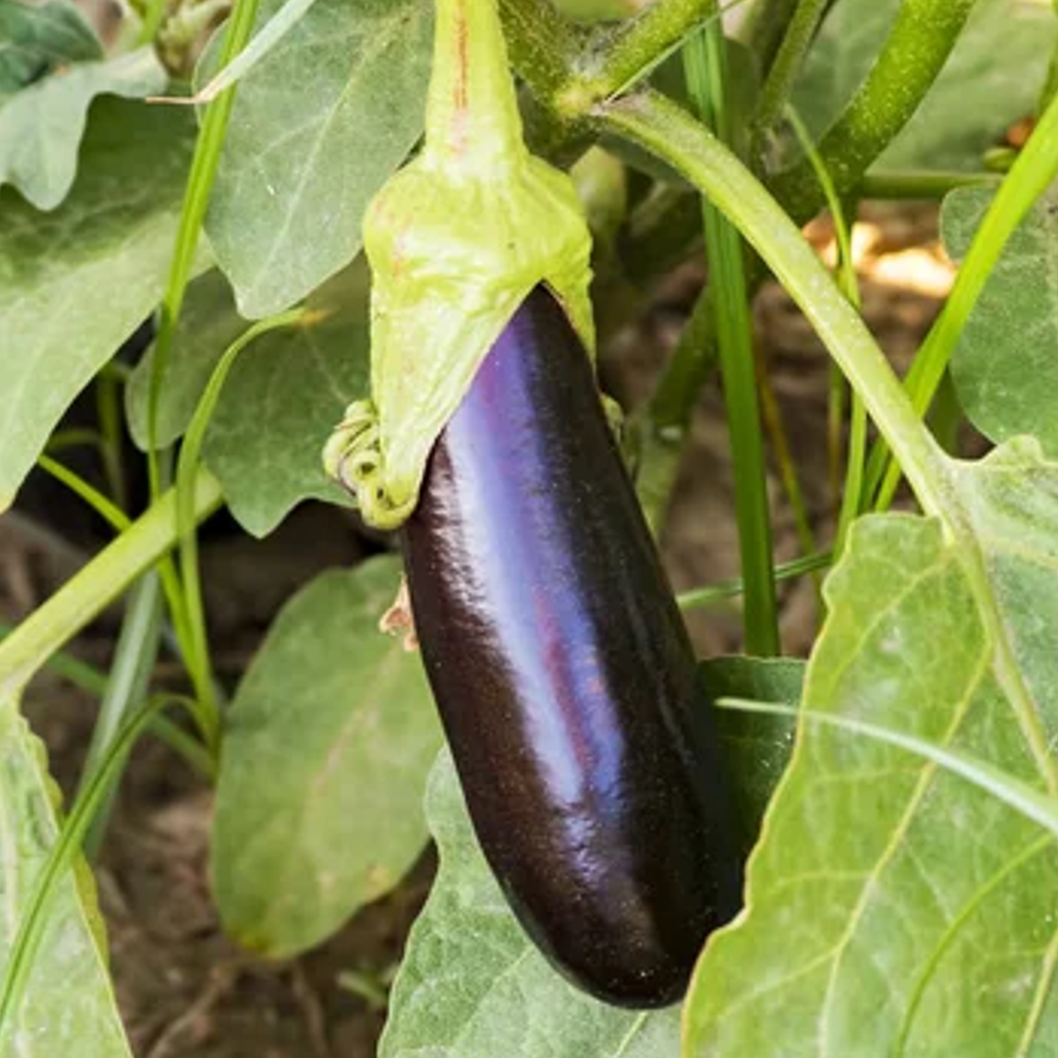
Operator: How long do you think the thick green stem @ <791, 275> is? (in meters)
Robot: 0.104 metres.
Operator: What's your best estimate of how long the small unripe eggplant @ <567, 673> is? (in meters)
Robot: 0.133 metres.
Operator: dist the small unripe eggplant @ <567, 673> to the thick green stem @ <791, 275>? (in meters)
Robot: 0.093 metres.
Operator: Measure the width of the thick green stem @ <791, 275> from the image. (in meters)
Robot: 0.009 metres.
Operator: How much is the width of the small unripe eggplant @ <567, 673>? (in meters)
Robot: 0.050 metres.
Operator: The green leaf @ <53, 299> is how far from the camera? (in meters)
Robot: 0.744 metres.
